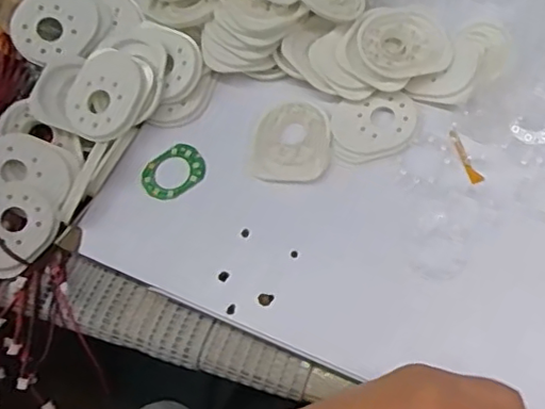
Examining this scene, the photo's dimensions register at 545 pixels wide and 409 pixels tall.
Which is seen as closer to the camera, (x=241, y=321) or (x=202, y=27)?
(x=241, y=321)

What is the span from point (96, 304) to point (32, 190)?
81 mm

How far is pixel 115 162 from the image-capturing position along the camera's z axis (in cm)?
41.1

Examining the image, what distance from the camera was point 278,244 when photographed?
36.8cm

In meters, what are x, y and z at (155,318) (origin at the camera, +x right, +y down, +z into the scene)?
(-0.068, 0.070, 0.397)

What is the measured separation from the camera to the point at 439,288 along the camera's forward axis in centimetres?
33.6

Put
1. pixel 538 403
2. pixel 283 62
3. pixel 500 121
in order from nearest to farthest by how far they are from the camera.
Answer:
pixel 538 403 → pixel 500 121 → pixel 283 62

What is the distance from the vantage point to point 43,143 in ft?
1.409

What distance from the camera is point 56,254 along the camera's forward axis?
42.4cm

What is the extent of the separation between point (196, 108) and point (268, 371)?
17.5 cm

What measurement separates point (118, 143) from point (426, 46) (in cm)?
20.3

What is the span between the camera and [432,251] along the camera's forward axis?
0.343 meters

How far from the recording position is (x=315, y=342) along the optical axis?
34.2 centimetres

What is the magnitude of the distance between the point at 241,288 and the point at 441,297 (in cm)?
11.7

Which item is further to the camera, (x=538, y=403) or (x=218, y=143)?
(x=218, y=143)

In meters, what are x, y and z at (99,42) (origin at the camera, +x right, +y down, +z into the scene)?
(-0.109, -0.108, 0.432)

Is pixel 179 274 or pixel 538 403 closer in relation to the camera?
pixel 538 403

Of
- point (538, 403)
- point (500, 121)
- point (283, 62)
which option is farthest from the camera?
point (283, 62)

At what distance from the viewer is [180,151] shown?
406 millimetres

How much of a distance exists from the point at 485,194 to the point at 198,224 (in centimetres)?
17.7

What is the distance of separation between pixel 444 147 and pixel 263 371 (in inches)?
6.82

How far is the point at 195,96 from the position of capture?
41.4cm

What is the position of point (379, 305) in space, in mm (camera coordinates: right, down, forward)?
(62, 58, 342)
